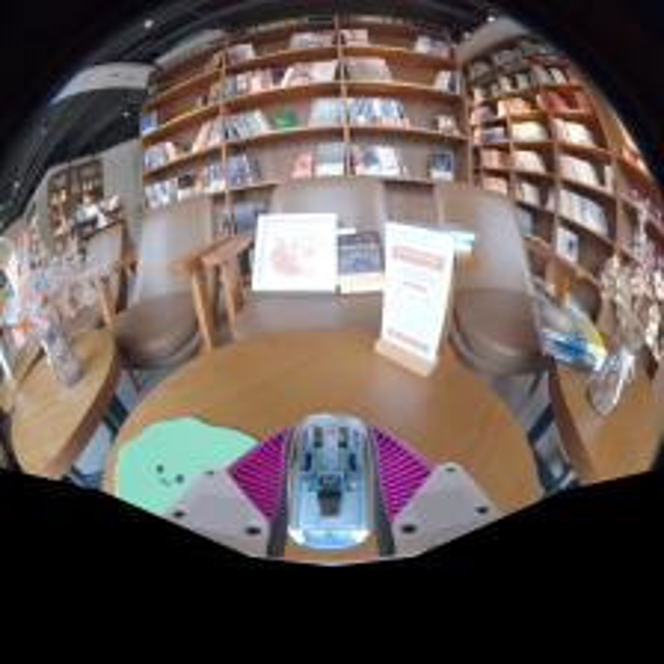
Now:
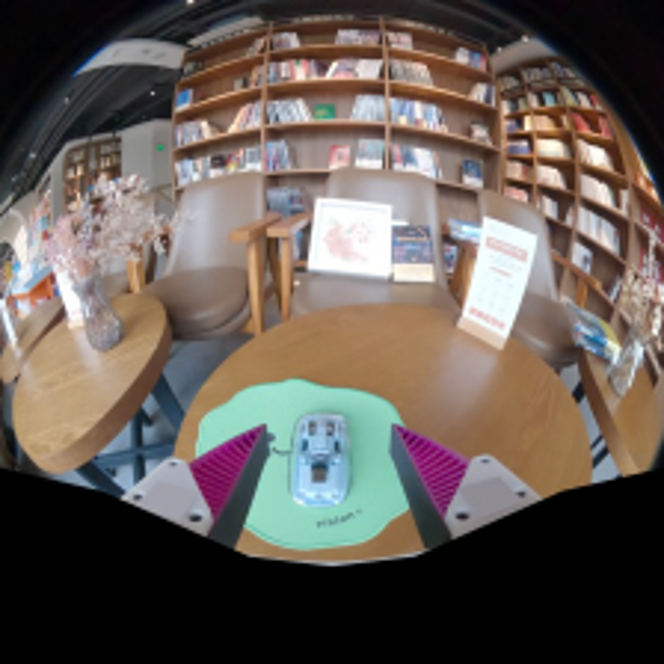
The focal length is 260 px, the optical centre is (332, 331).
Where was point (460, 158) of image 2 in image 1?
[428, 152]
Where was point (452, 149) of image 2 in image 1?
[417, 144]
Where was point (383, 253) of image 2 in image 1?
[329, 265]
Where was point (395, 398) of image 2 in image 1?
hidden
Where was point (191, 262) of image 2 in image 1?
[154, 289]
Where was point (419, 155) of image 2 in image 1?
[381, 154]
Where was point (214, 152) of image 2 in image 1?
[181, 172]
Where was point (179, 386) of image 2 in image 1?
hidden
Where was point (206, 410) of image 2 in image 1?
[124, 441]
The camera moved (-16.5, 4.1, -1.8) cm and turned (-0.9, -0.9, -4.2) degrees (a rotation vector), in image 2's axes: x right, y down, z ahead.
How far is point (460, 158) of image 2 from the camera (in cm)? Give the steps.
Match in image 1: (428, 152)
Lens distortion: too large to triangulate
Estimated depth ≈ 153.9 cm
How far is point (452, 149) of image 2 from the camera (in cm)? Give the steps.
Match in image 1: (417, 144)
Lens distortion: too large to triangulate
Estimated depth ≈ 150.9 cm
